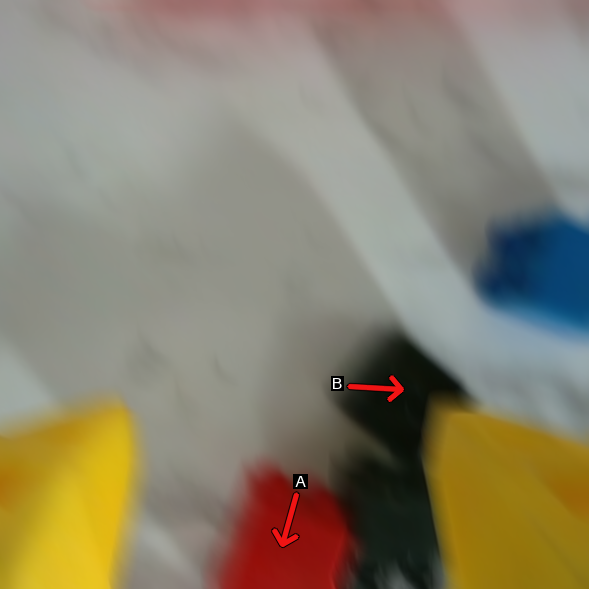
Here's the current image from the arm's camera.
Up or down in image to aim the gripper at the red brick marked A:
Down.
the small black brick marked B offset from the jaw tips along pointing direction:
6.3 centimeters.
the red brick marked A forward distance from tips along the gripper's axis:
2.8 centimeters.
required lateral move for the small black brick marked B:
Right.
